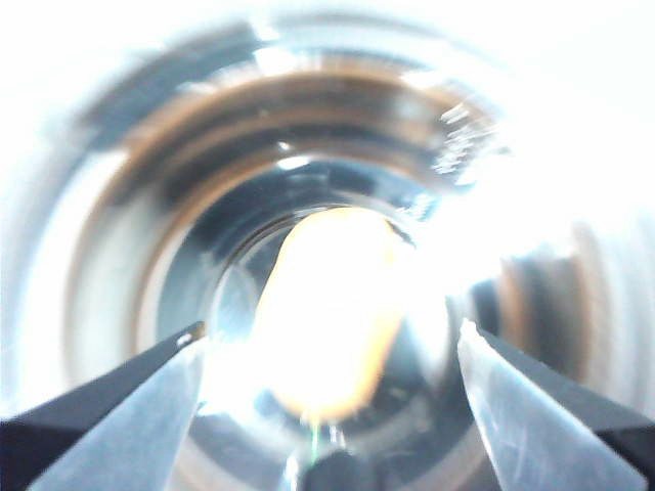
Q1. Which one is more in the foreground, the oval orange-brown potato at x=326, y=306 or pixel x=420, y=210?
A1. the oval orange-brown potato at x=326, y=306

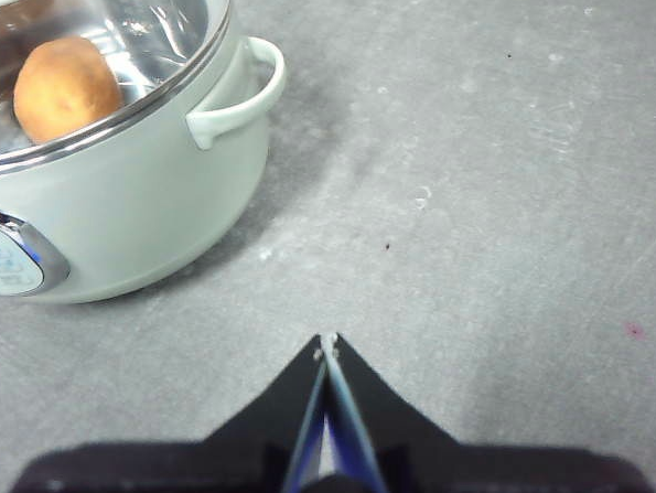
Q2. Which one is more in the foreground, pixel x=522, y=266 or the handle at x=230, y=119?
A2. the handle at x=230, y=119

